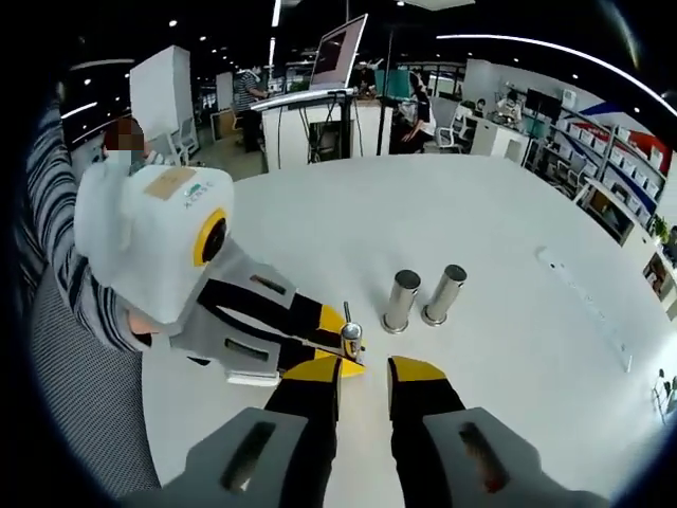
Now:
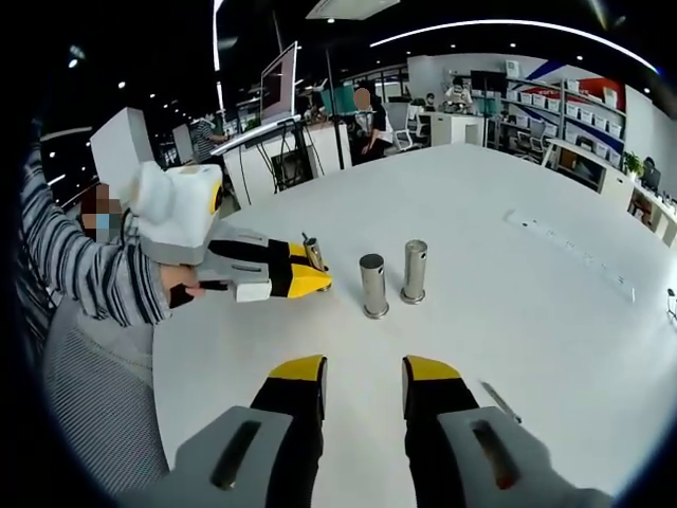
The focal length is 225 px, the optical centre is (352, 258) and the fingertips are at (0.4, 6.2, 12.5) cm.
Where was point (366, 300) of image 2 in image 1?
[387, 311]
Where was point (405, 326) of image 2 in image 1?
[421, 346]
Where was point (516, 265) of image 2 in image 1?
[535, 308]
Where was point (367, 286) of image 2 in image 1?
[396, 303]
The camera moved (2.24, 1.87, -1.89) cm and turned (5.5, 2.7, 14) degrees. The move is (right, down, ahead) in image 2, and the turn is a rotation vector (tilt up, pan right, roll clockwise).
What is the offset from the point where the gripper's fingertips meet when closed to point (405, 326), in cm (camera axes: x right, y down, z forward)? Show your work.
Same point in image 1: (421, 346)
Lens distortion: too large to triangulate
Depth by eye: about 20.1 cm
Right of the camera: about 5.0 cm
Down from the camera: about 6.4 cm
From the fingertips = (right, down, depth) - fingertips = (5.0, 6.4, 20.1) - (0.4, 6.2, 12.5) = (4.6, 0.2, 7.6) cm
Would closing now pinch that exact spot? no
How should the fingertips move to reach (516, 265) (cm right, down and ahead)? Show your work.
Same point in image 1: (535, 308)
Lens distortion: significant, but it mostly cancels in the depth
Corrected for the turn = (535, 308) rotated by (-5.5, -2.7, -14) degrees = (530, 285)
Disparity in y = 285 - 265 = 20 px
Pixels from centre = 285 - 258 = 27 px
Depth = (focal length * move down - pixels from centre * move ahead) / disparity = (225 * 1.87 - 27 * (-1.89)) / 20 = (420.75 - (-51.03)) / 20 = 471.78 / 20 = 23.6 cm
Right of the camera: about 21.5 cm
Down from the camera: about 0.8 cm
From the fingertips = (right, down, depth) - fingertips = (21.5, 0.8, 23.6) - (0.4, 6.2, 12.5) = (21.1, -5.4, 11.1) cm
Would closing now pinch that exact spot? no
